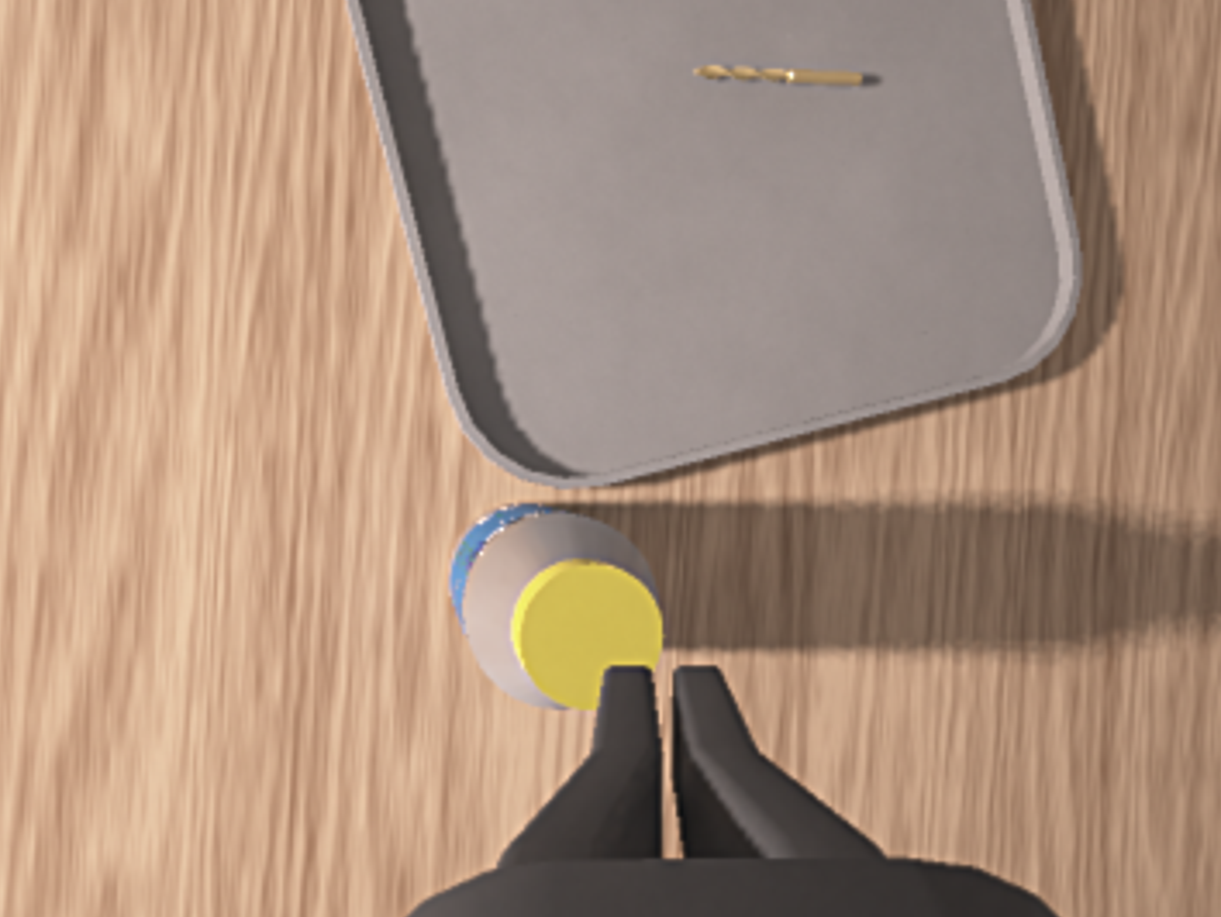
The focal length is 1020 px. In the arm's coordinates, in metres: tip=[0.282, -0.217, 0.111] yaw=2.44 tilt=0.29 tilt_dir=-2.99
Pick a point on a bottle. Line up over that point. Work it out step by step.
Bottle: at (560, 608)
Spot straight below the gripper: (600, 664)
Gap right in the image: about -0.008 m
Gap up in the image: about 0.011 m
Image right, in the arm's axes = (cos(yaw), sin(yaw)) = (cos(2.44), sin(2.44)) = (-0.764, 0.645)
Image up, in the arm's axes = (-sin(yaw), cos(yaw)) = (-0.645, -0.764)
Move = gap right * image right + gap up * image up = -0.008 * (-0.764, 0.645) + 0.011 * (-0.645, -0.764) = (-0.001, -0.014) m
Target = tip + move = (0.282, -0.217) + (-0.001, -0.014) = (0.281, -0.231) m
Distance to move = sqrt((-0.001)^2 + (-0.014)^2) = 0.014 m
Lined up before the move (within 0.02 m)? 0.014 < 0.02, so yes
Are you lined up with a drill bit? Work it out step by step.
Drill bit: at (781, 74)
Spot straight below the gripper: (600, 664)
Gap right in the image: about 0.083 m
Gap up in the image: about 0.167 m
Image right, in the arm's axes = (cos(yaw), sin(yaw)) = (cos(2.44), sin(2.44)) = (-0.764, 0.645)
Image up, in the arm's axes = (-sin(yaw), cos(yaw)) = (-0.645, -0.764)
Move = gap right * image right + gap up * image up = 0.083 * (-0.764, 0.645) + 0.167 * (-0.645, -0.764) = (-0.171, -0.074) m
Target = tip + move = (0.282, -0.217) + (-0.171, -0.074) = (0.111, -0.291) m
Distance to move = sqrt((-0.171)^2 + (-0.074)^2) = 0.186 m
Lined up (within 0.02 m)? 0.186 >= 0.02, so no
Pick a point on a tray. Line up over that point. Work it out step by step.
Tray: at (681, 198)
Spot straight below the gripper: (600, 664)
Gap right in the image: about 0.050 m
Gap up in the image: about 0.126 m
Image right, in the arm's axes = (cos(yaw), sin(yaw)) = (cos(2.44), sin(2.44)) = (-0.764, 0.645)
Image up, in the arm's axes = (-sin(yaw), cos(yaw)) = (-0.645, -0.764)
Move = gap right * image right + gap up * image up = 0.050 * (-0.764, 0.645) + 0.126 * (-0.645, -0.764) = (-0.119, -0.064) m
Target = tip + move = (0.282, -0.217) + (-0.119, -0.064) = (0.163, -0.281) m
Distance to move = sqrt((-0.119)^2 + (-0.064)^2) = 0.135 m
Lined up before the move (within 0.02 m)? 0.135 >= 0.02, so no
